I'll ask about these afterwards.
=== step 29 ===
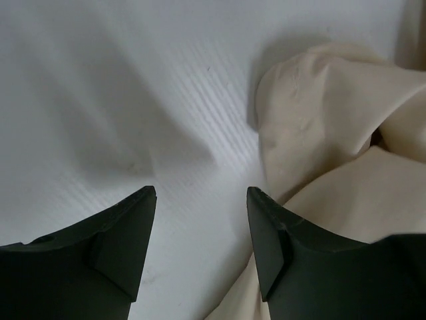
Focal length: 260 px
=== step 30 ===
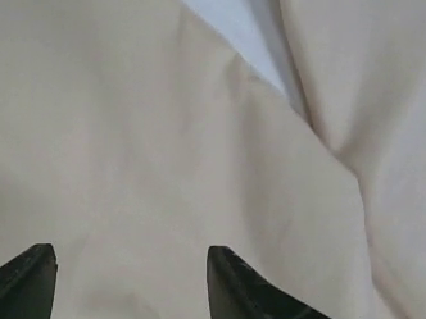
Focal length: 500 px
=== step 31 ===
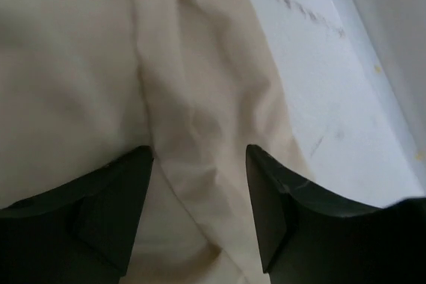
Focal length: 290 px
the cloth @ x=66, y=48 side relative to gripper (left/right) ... Left
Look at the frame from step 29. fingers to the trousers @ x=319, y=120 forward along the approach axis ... 5.2 centimetres
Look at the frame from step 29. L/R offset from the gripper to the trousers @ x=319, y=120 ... 7.7 centimetres to the right
